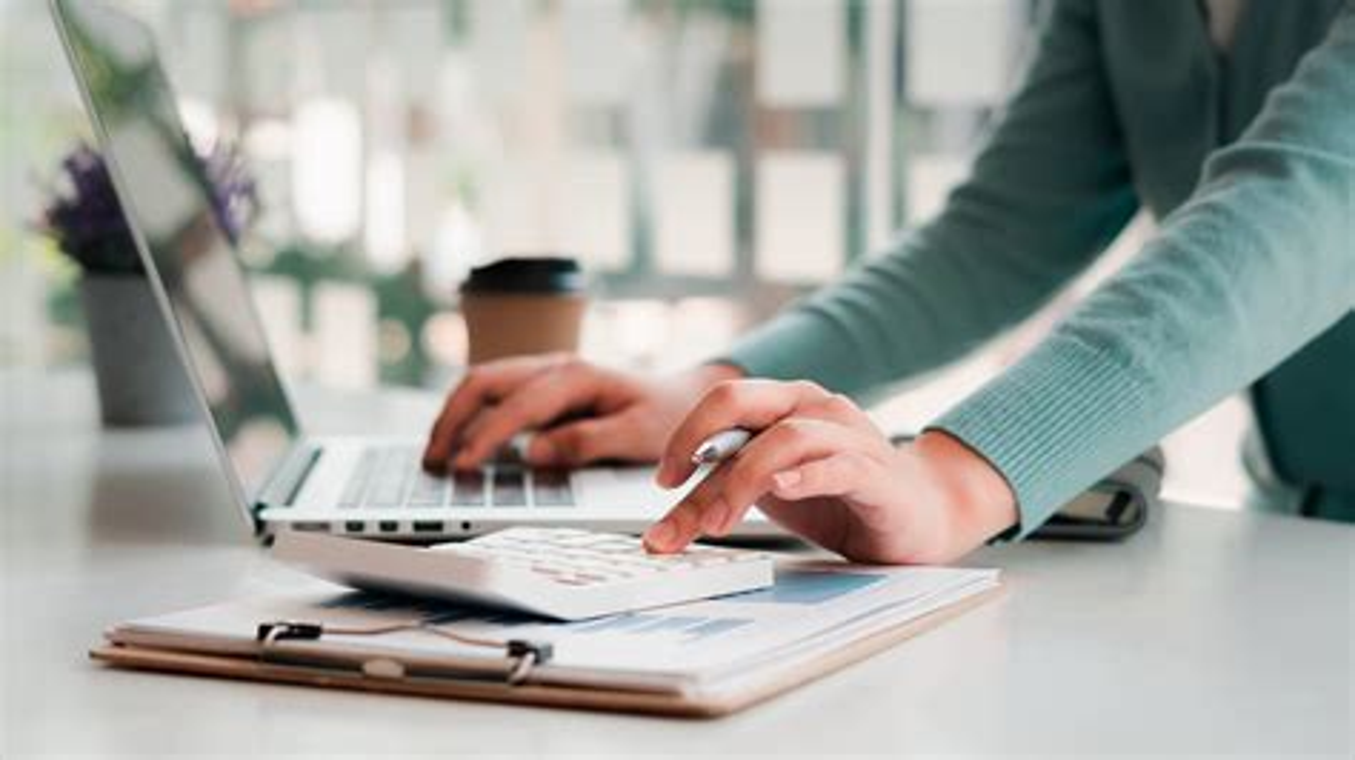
Am I right that point column 1259, row 304 is closer to the camera than the clipboard clip located at column 318, row 632, or not?
Answer:
no
Roughly how far is the takeaway coffee cup located at column 524, row 307 from the sweater cuff located at column 1050, row 424 in the actual scene?
Answer:
0.52 meters
So how far away from us is the white calculator located at column 535, row 570 in this picture?
Answer:
1.25 meters
I'd like to know the distance between the clipboard clip located at column 318, row 632 and the white calculator located at column 535, row 570.
Answer:
0.10 meters
What's the range from the camera to the takeaway coffee cup located at column 524, row 307?
Answer:
1.92 meters
What's the depth of the laptop keyboard located at column 453, row 490 in this frame?
Answer:
1.61 meters
